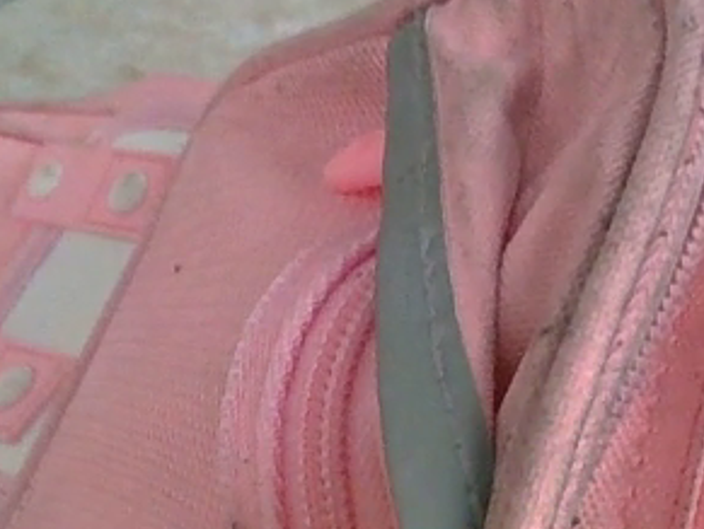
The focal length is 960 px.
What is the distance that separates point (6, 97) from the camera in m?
0.464

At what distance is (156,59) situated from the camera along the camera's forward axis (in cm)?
48.8

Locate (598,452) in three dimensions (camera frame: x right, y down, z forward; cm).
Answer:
(2.2, 1.7, 8.3)

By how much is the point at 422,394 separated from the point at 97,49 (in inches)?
17.11

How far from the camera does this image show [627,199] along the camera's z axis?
93 millimetres

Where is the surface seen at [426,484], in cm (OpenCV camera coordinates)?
(0.7, 2.0, 8.6)

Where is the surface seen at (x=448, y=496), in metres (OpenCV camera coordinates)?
(0.009, 0.021, 0.084)

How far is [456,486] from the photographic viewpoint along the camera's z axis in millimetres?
84

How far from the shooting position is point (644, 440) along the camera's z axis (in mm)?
100

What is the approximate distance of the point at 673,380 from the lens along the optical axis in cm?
10.3

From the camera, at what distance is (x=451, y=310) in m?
0.098

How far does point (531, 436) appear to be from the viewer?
81mm

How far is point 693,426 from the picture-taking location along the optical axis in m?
0.100
